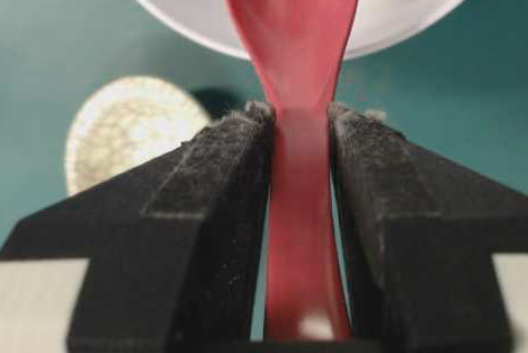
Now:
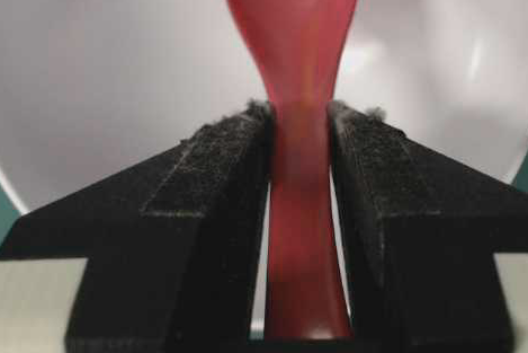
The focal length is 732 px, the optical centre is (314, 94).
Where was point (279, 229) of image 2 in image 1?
moved
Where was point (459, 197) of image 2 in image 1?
on the gripper
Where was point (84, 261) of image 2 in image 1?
on the gripper
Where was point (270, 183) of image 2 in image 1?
on the gripper
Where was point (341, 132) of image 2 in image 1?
on the gripper
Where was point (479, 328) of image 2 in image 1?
on the gripper
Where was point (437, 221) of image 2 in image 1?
on the gripper
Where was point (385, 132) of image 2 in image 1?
on the gripper
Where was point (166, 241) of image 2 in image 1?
on the gripper
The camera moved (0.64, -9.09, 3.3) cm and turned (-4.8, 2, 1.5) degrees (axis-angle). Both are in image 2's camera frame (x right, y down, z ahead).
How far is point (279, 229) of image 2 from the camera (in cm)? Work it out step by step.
In image 1: it moved, so can't triangulate
Depth ≈ 13.0 cm
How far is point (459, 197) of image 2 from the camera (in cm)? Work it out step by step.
In image 1: it moves with the camera, so can't triangulate
Depth ≈ 9.0 cm
